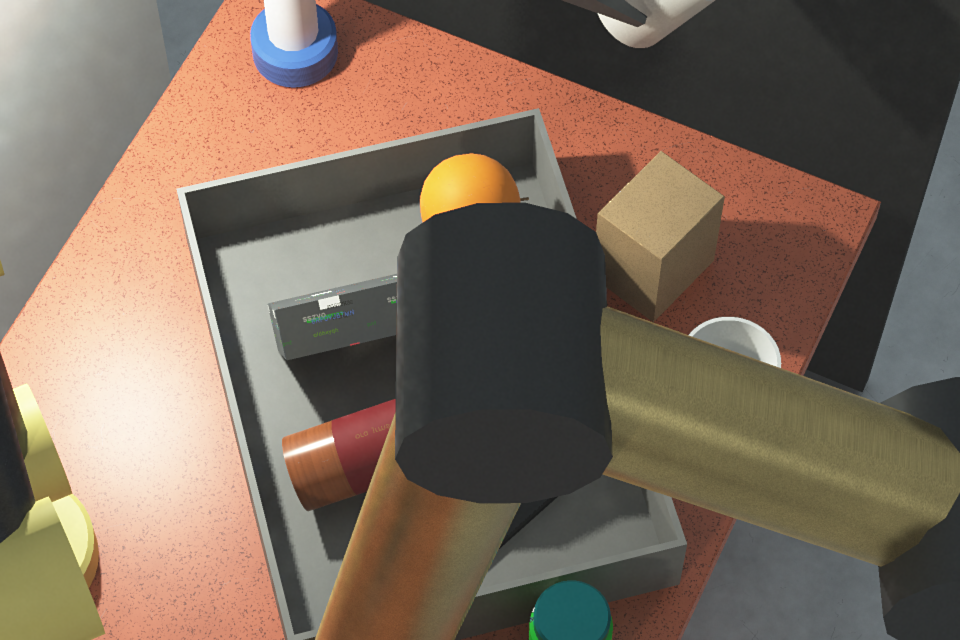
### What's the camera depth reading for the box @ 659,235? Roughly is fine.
I'd estimate 1.9 metres.

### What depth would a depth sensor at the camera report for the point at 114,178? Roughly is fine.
It's 2.0 metres away.

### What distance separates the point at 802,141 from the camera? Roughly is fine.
The depth is 2.3 metres.

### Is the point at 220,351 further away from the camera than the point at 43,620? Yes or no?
yes

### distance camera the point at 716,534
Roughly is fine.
The depth is 1.9 metres.

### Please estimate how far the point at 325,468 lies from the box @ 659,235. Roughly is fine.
0.3 metres

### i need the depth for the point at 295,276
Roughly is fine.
About 2.0 metres.

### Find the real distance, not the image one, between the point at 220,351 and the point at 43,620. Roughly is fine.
My estimate is 0.5 metres.

